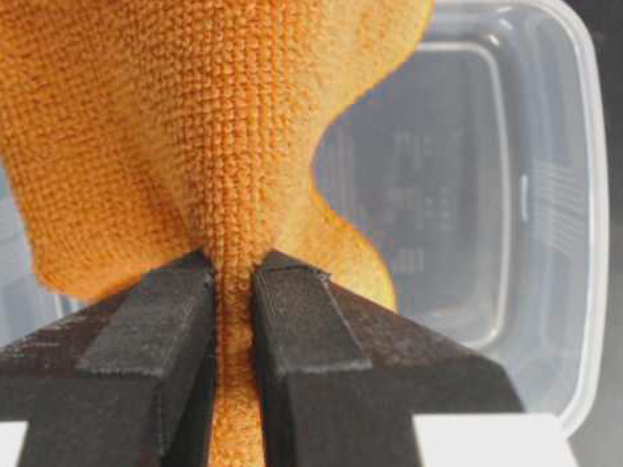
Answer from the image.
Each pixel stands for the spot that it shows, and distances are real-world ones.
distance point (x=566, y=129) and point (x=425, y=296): About 8.7cm apart.
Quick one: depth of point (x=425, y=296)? 33.3cm from the camera.
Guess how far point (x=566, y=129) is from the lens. Somewhere near 28.3cm.
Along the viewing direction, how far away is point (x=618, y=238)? Close to 34.3cm.
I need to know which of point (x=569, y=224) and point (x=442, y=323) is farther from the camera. Point (x=442, y=323) is further away.
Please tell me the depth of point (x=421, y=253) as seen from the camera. I'd estimate 33.0cm.
